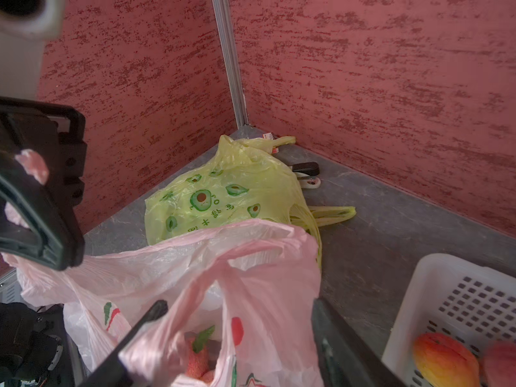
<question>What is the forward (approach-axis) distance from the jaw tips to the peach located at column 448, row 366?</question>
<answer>The approach-axis offset between the TCP and the peach located at column 448, row 366 is 3.3 inches.</answer>
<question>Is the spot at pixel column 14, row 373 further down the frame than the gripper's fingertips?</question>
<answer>Yes.</answer>
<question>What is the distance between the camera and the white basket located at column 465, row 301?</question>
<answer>The white basket lies at roughly 12.1 inches from the camera.</answer>
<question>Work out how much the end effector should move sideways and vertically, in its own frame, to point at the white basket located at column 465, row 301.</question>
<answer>The alignment correction needed for the white basket located at column 465, row 301 in the gripper frame is 12.7 inches to the right and 7.2 inches down.</answer>
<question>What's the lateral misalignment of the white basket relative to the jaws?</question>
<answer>The left/right displacement of the white basket relative to the tool tip is 12.7 inches to the right.</answer>
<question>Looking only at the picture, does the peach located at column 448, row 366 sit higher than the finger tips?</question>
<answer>No.</answer>
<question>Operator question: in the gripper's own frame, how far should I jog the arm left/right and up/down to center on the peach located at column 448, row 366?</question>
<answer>To line the gripper up with the peach located at column 448, row 366 in its own frame, it should move 9.9 inches to the right and 8.0 inches down.</answer>
